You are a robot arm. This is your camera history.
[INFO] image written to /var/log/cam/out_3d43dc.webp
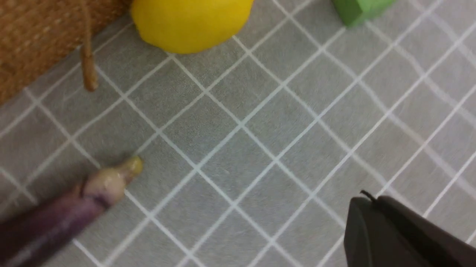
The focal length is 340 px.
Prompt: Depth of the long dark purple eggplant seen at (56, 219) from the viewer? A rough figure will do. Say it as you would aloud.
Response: Eight inches.

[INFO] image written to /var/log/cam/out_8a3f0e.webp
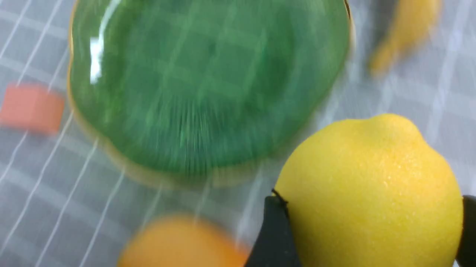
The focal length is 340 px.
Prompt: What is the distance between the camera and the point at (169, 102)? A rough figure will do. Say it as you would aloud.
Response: Thirteen inches.

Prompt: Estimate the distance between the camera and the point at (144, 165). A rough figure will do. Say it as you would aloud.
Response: Eleven inches.

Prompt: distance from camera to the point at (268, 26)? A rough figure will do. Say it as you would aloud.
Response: Thirteen inches.

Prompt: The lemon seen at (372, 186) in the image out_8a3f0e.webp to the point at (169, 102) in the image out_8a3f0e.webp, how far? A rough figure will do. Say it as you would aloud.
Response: Ten inches.

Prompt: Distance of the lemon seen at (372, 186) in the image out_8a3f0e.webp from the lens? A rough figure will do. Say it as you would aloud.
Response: Four inches.

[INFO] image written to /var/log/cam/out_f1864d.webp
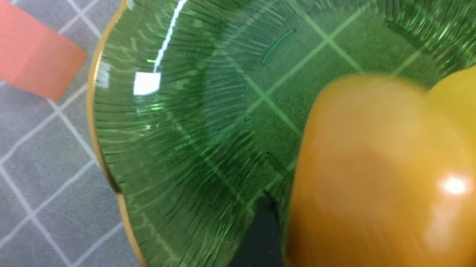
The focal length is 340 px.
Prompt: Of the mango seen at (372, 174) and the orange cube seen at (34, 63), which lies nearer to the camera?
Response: The mango.

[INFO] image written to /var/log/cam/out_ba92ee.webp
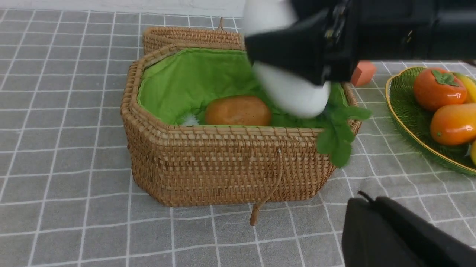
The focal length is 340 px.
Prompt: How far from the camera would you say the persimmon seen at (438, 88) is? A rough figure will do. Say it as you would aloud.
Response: Twenty-two inches.

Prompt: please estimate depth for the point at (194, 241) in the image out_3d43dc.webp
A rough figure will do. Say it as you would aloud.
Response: Ten inches.

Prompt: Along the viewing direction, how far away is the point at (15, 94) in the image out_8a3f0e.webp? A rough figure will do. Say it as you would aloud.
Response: Thirteen inches.

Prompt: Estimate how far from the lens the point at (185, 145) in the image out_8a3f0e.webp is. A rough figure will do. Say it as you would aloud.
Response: Twelve inches.

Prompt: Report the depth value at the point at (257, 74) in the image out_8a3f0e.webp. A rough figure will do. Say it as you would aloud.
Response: Twelve inches.

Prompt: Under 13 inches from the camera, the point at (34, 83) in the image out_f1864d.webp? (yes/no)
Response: Yes.

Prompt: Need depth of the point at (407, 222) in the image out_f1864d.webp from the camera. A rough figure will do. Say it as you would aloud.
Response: Three inches.

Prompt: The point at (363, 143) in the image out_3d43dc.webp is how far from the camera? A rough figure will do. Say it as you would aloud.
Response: Eleven inches.

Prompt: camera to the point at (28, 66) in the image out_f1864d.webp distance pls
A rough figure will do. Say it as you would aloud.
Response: Seven inches.

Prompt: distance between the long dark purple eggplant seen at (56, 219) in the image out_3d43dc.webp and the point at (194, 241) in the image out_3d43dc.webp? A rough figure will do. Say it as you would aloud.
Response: Four inches.

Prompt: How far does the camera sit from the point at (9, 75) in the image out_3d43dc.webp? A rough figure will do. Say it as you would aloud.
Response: Nine inches.

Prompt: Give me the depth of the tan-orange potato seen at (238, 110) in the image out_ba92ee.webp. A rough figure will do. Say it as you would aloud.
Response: Seventeen inches.

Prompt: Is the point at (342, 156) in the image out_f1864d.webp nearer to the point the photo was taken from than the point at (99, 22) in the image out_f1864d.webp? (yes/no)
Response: Yes.

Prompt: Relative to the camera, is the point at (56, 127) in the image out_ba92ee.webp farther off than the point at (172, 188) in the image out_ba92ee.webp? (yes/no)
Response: Yes.

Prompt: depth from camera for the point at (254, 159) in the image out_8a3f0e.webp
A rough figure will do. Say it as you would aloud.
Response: Eleven inches.

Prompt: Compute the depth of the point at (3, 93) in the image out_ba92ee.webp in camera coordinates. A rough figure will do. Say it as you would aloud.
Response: Twenty inches.

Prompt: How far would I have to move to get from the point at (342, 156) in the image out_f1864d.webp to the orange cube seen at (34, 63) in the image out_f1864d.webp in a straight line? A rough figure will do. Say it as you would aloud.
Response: Seven inches.

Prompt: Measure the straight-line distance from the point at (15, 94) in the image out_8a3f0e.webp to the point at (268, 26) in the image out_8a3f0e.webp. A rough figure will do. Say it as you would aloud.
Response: Ten inches.

